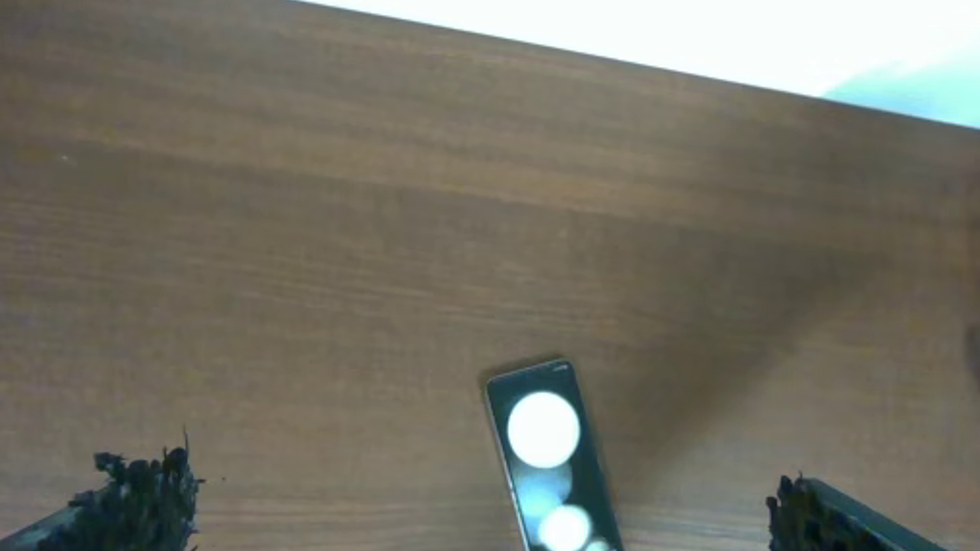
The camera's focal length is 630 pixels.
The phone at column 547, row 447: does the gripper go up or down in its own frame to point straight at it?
Down
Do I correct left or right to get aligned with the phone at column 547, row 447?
Right
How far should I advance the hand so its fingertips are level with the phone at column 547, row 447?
11.8 in
